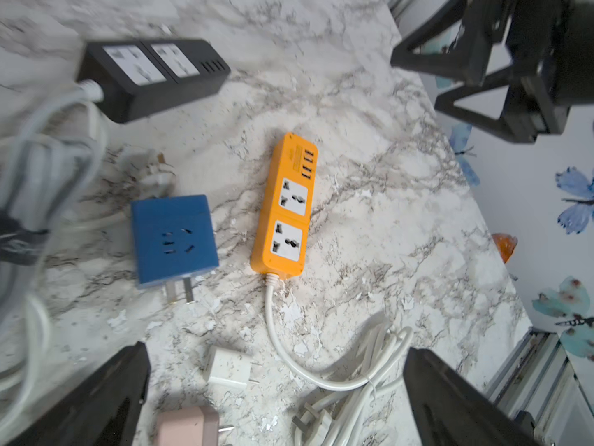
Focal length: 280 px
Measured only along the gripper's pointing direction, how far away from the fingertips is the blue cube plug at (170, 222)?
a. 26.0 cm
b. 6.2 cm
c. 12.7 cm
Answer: c
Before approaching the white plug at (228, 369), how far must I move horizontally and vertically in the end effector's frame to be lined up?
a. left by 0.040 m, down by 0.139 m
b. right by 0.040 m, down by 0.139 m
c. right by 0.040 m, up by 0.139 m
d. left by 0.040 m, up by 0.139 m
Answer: a
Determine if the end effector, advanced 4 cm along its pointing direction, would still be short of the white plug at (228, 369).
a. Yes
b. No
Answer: a
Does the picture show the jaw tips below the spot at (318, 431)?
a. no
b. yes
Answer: a
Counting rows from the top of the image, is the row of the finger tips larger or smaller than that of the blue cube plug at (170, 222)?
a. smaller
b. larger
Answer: b
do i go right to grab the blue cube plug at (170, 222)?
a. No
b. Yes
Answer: a
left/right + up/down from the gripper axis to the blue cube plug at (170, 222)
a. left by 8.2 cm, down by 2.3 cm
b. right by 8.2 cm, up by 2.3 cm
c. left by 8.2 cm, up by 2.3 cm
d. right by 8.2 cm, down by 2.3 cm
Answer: a
